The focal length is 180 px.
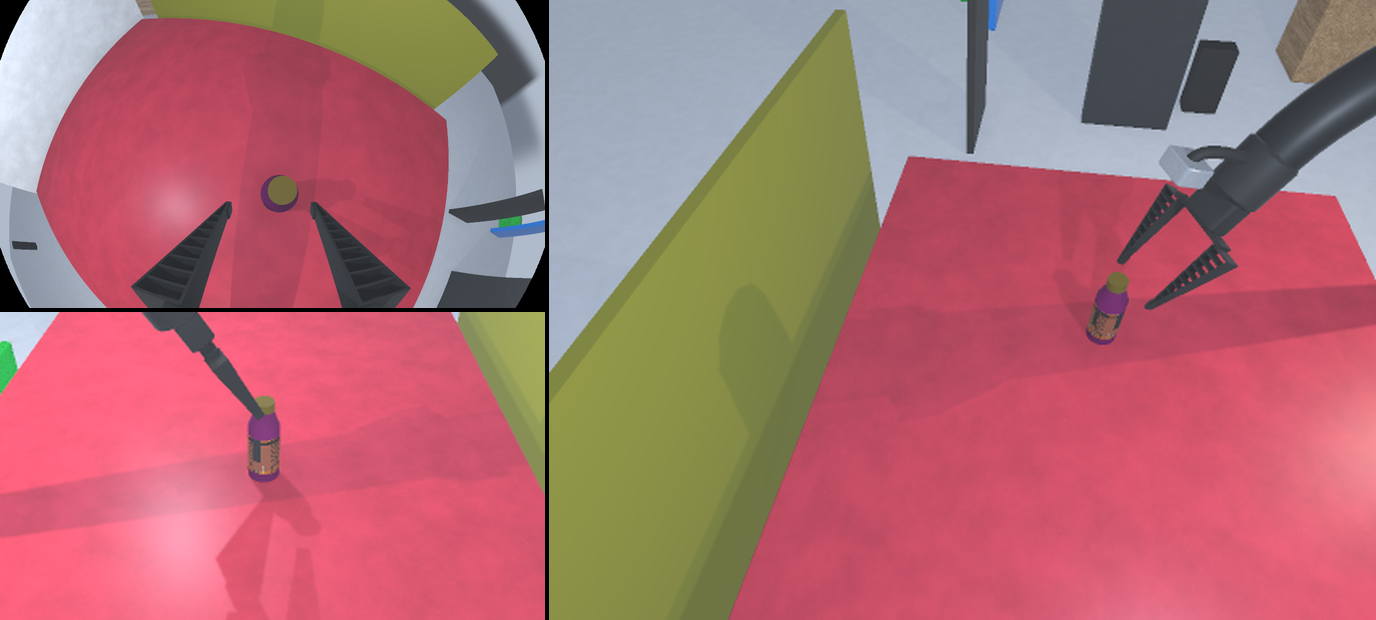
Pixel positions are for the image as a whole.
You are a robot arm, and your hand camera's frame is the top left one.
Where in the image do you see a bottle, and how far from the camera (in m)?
[279, 193], 0.178 m

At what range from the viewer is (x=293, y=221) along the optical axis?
0.944 ft

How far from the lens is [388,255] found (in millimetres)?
267

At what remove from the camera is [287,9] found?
42.9 centimetres

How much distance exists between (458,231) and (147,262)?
201.9 cm

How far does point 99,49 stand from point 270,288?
3.161 feet

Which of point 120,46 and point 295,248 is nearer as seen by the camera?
point 295,248

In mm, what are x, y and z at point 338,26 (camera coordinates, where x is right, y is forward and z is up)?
(198, 418, 384)

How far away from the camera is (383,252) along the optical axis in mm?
269

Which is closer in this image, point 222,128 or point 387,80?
point 222,128

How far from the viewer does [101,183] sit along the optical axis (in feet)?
0.931

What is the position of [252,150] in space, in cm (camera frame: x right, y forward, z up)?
(-3.7, 32.3, 0.6)

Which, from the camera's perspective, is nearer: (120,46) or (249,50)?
(249,50)

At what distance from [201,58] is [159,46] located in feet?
0.652

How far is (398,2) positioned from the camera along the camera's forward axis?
255 mm

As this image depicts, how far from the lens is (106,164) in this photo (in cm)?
29.9

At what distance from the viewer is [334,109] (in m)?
0.358

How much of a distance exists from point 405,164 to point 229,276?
425mm
